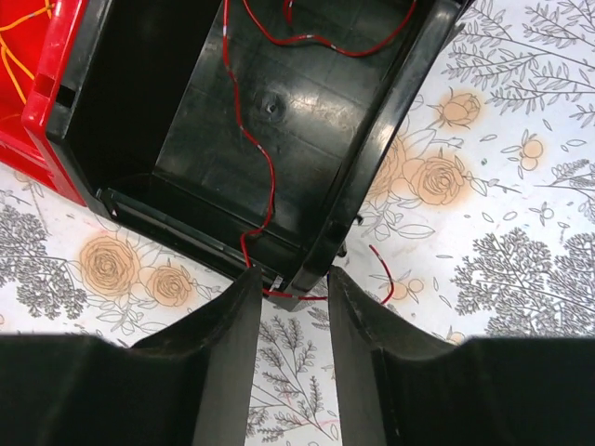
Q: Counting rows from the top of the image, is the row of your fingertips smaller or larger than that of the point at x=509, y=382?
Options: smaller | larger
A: smaller
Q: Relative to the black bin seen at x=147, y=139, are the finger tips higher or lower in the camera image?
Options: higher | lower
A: lower
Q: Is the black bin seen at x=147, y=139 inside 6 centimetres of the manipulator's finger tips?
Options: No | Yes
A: No
